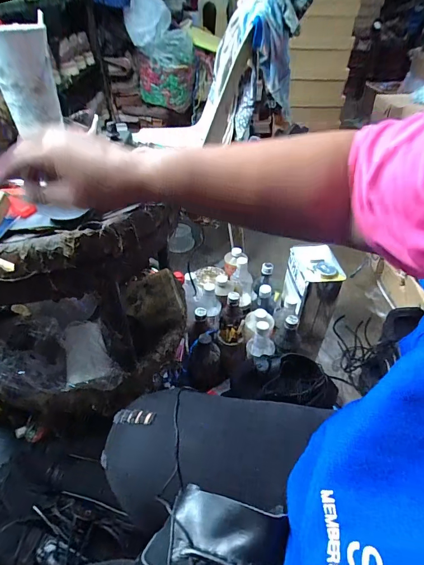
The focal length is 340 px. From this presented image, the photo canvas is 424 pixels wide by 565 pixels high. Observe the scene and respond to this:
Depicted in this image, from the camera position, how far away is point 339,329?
997 mm

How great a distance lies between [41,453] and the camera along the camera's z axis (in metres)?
0.606

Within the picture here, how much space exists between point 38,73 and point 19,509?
26.17 inches

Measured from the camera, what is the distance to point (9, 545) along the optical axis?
52.1 cm

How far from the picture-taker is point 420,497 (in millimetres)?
148

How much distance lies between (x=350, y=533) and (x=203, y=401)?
0.223 metres

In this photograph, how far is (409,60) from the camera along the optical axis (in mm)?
2219

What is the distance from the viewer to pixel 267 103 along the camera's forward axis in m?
0.888

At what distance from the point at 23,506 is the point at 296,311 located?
2.262ft

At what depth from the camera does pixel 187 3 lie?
203.8 centimetres

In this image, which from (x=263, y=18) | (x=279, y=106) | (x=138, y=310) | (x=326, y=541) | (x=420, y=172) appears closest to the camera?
(x=326, y=541)

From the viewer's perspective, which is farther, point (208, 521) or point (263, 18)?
point (263, 18)

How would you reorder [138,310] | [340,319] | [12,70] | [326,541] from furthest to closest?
[340,319] > [138,310] > [12,70] > [326,541]

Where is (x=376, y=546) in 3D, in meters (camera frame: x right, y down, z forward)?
(0.076, 0.121, 0.154)

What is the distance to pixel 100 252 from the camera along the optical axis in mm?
384

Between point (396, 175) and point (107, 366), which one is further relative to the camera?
point (107, 366)

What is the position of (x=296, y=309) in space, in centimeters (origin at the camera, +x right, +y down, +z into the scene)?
(21.8, 6.9, 86.7)

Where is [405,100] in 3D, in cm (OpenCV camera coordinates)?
(61.8, -58.0, 107.2)

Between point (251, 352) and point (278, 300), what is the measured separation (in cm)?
30.1

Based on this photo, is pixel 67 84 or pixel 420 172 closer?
pixel 420 172

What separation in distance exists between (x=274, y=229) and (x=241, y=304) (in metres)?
0.706

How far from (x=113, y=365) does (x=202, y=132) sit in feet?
2.953

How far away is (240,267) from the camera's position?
960 millimetres
